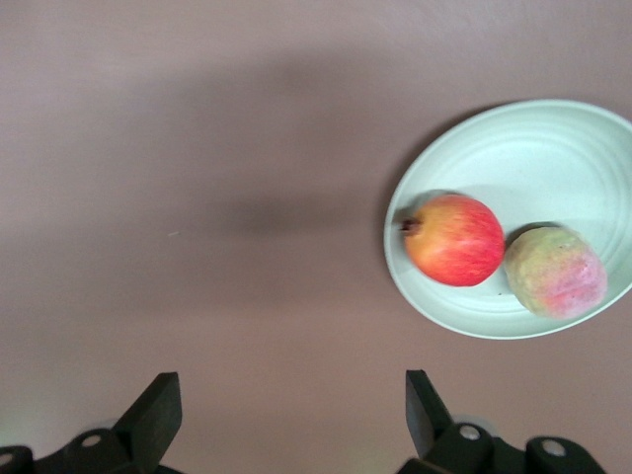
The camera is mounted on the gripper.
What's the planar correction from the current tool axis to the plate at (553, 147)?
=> 20.6 centimeters right, 11.7 centimeters up
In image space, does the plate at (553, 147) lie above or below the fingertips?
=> above
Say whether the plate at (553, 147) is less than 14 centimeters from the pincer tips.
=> no
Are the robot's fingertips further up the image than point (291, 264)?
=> no
